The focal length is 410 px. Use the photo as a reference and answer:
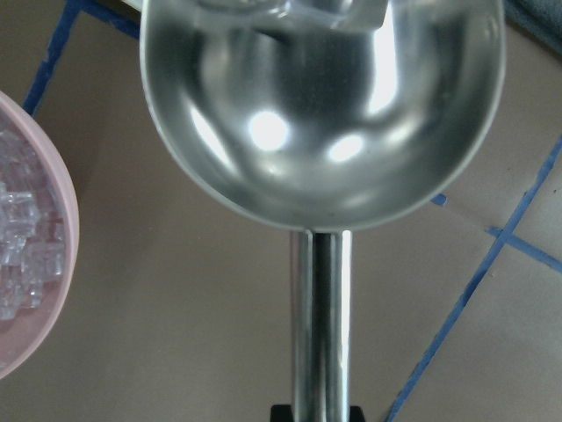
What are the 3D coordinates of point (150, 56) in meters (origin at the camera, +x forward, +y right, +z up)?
(0.123, -0.040, 0.046)

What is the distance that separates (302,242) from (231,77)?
6.2 cm

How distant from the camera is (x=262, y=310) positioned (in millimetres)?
351

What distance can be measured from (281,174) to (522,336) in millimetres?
391

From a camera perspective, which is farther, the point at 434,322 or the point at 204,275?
the point at 434,322

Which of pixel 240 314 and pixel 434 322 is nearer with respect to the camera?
pixel 240 314

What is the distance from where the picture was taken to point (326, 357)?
11.4 centimetres

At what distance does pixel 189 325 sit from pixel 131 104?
0.18 meters

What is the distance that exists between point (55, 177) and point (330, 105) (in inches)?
5.93

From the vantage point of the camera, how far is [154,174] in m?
0.31

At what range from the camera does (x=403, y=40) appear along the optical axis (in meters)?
0.13

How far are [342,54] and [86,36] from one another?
0.724 ft

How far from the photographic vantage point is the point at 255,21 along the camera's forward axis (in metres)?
0.14

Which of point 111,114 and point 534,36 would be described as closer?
point 111,114

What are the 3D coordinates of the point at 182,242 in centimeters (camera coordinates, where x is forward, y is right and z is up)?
(32.4, -8.0, -2.6)

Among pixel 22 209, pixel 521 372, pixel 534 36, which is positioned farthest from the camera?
pixel 521 372

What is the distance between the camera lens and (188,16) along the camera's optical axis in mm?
129

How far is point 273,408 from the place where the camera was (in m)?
0.14

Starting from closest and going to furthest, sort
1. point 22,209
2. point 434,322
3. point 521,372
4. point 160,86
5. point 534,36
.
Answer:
1. point 160,86
2. point 22,209
3. point 534,36
4. point 434,322
5. point 521,372

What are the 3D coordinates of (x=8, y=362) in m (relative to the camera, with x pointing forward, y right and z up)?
(0.227, -0.154, -0.086)

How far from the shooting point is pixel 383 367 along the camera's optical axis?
386mm

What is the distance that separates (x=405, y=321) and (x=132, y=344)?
0.797 ft

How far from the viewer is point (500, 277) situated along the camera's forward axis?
1.263 feet
